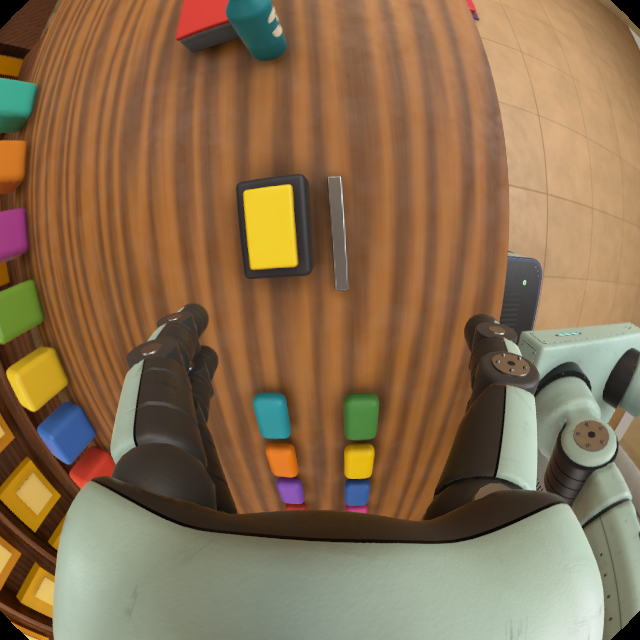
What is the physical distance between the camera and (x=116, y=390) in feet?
1.648

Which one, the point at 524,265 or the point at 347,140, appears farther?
the point at 524,265

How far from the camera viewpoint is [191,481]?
0.041m

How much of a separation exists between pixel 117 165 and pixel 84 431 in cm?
78.6

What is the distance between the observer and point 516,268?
80.6 cm

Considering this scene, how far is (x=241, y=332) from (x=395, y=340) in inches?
9.62

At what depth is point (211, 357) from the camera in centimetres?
15.7

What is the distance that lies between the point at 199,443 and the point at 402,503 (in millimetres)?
744

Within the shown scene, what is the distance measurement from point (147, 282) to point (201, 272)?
0.395 feet

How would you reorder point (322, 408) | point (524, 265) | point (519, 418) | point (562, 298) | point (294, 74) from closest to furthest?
1. point (519, 418)
2. point (294, 74)
3. point (322, 408)
4. point (524, 265)
5. point (562, 298)

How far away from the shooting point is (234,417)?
0.481 meters

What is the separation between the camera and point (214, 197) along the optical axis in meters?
0.331

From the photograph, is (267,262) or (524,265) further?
(524,265)

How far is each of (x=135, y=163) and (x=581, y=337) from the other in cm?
91.4

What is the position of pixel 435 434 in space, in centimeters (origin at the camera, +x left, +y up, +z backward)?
(-23.6, -23.4, -46.1)

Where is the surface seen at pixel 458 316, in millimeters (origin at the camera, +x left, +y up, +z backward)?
(-217, 5, -369)

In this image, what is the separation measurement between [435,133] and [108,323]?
0.688 m

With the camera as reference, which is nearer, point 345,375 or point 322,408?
point 345,375

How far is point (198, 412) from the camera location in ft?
0.331

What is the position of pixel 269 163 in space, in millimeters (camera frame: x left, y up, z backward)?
(70, 215, -310)

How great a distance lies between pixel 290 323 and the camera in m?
0.395

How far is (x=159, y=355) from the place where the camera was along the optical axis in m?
0.083

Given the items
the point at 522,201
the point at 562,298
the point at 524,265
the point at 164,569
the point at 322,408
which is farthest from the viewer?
the point at 562,298
